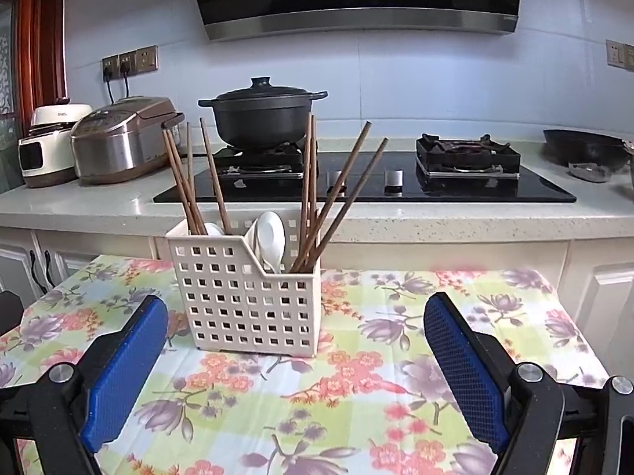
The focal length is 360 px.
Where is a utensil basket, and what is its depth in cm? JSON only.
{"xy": [238, 307], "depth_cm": 35.3}
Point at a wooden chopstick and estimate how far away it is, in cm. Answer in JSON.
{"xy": [218, 195], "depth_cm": 39.9}
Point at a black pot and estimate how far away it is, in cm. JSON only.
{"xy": [260, 116], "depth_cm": 72.1}
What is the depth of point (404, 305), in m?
0.445
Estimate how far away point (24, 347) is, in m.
0.357
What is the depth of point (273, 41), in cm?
101.8
